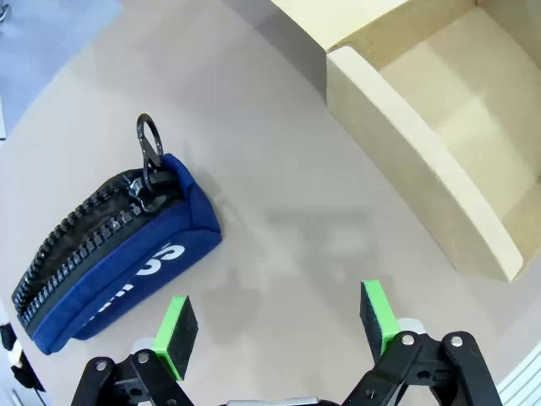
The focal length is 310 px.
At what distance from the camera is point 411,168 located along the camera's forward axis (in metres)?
0.18

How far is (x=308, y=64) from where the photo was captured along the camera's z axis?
0.26 meters

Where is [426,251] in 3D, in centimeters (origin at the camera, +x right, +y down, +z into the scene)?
(13.0, 3.7, 23.2)

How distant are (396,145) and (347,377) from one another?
19.2 centimetres

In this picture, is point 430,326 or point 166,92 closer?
point 430,326

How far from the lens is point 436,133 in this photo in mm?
240

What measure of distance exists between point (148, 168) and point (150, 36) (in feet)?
0.69

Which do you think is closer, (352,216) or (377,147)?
(377,147)

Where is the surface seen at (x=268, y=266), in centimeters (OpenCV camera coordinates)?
(-0.2, 4.8, 25.0)

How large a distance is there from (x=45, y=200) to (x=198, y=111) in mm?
215

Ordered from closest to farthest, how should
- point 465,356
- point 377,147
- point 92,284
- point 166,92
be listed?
point 465,356 < point 92,284 < point 377,147 < point 166,92

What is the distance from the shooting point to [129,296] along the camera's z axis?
234mm

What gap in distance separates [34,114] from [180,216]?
12.47 inches

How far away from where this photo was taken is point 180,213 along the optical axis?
7.77 inches

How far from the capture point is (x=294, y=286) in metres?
0.24

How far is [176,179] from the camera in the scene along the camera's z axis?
20.2 cm

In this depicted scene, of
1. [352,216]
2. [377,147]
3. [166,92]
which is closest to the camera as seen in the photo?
[377,147]

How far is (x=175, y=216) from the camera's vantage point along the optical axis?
19.4 centimetres

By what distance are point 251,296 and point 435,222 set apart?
0.519 ft

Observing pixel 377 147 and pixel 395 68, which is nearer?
pixel 377 147

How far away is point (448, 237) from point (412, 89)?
5.46 inches

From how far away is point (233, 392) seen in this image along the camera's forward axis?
242 mm

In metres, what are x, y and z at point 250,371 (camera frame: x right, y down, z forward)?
(-0.017, 0.143, 0.242)
